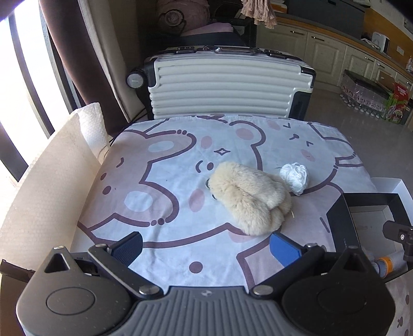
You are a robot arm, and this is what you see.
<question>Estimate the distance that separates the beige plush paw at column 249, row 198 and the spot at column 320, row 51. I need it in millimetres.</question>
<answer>I get 1354 millimetres.</answer>
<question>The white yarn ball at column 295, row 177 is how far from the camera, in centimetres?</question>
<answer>I'd say 35.0 centimetres.</answer>
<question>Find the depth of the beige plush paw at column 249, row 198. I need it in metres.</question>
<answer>0.291 metres.</answer>
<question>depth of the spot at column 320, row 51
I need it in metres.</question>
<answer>1.033 metres.</answer>
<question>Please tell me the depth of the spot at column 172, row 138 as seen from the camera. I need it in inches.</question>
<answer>19.5 inches, roughly.</answer>
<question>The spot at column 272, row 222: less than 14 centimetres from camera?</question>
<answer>No</answer>
